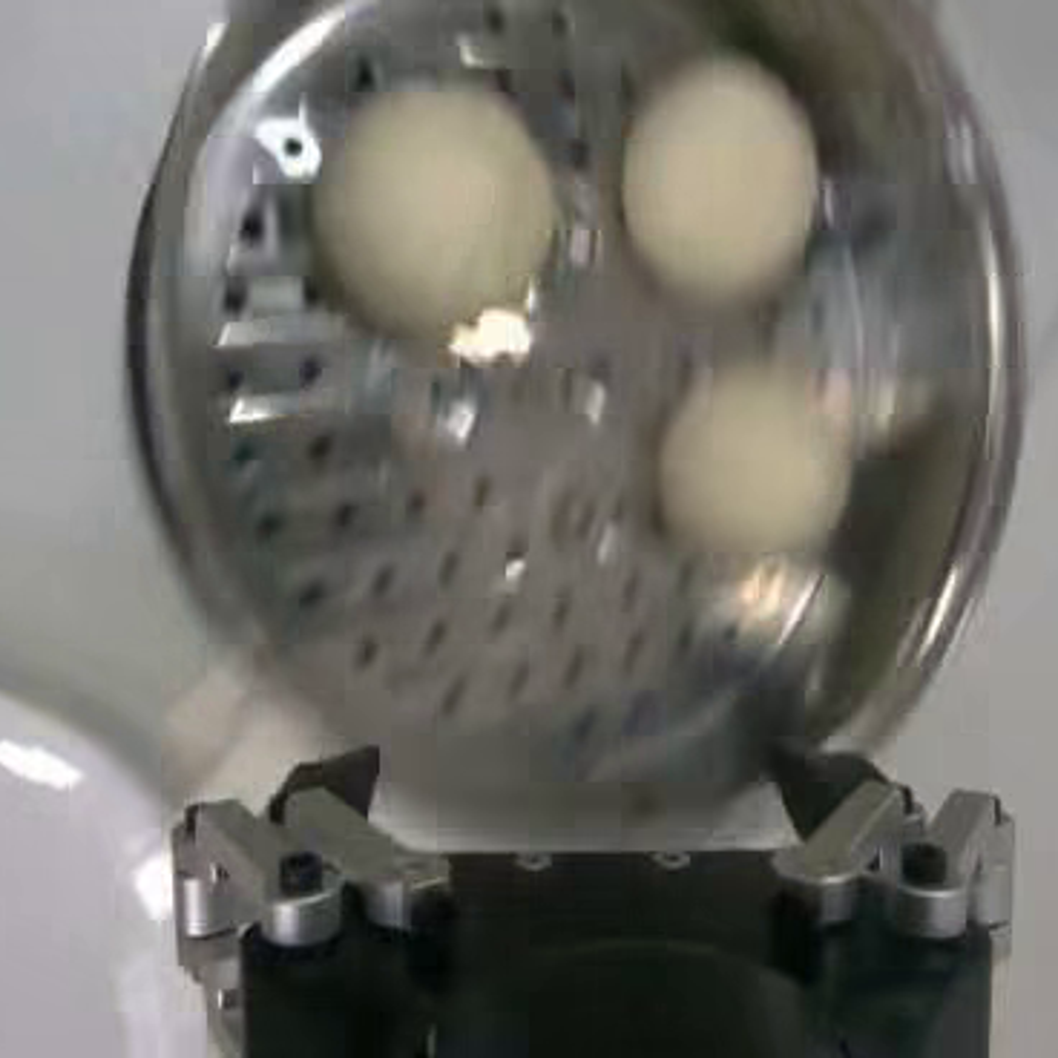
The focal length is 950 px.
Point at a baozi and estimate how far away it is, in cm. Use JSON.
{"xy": [435, 199], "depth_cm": 27.1}
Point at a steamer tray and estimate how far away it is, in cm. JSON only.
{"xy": [475, 579], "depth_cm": 33.0}
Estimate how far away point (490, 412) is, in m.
0.327
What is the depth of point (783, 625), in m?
0.368
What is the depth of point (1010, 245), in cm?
33.6
